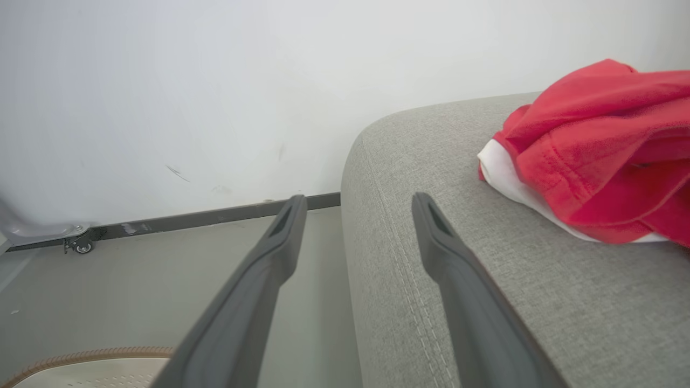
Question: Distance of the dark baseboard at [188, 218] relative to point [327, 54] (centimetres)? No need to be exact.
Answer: 58 cm.

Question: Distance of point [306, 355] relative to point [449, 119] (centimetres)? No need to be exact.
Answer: 45 cm.

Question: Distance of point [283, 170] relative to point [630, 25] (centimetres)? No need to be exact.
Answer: 88 cm.

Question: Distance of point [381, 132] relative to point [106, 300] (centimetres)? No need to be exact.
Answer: 72 cm.

